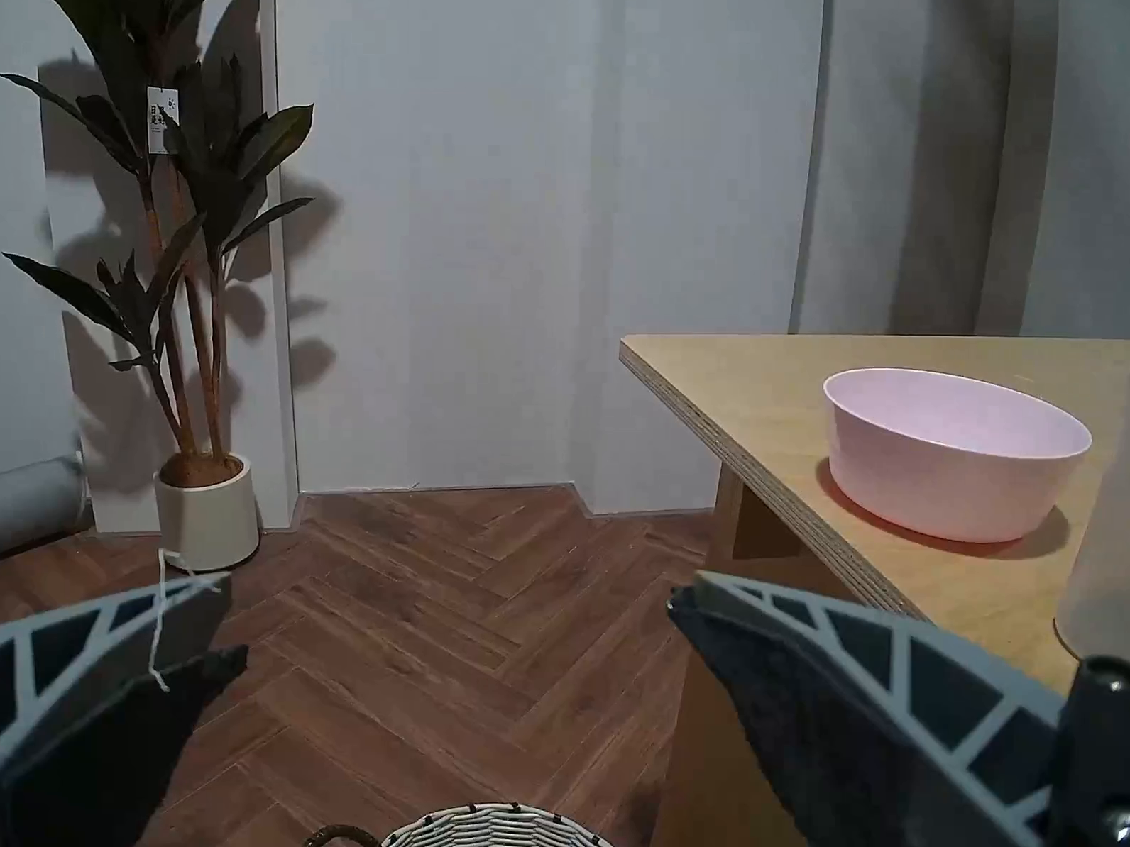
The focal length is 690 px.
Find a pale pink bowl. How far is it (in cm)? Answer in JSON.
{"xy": [945, 455], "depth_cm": 25.1}
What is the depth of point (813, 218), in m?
1.873
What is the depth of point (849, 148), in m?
1.826
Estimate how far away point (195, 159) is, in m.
1.347
